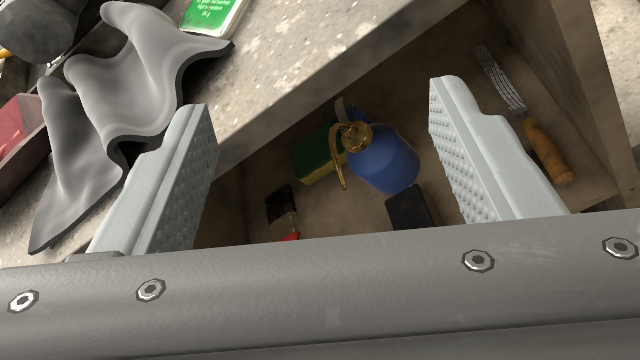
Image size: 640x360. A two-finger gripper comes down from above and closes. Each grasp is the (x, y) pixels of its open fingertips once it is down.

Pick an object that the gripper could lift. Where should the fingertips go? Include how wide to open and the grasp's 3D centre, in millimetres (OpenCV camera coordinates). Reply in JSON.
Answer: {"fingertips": [[501, 114], [532, 96]], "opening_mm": 41, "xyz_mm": [246, -93, 592]}

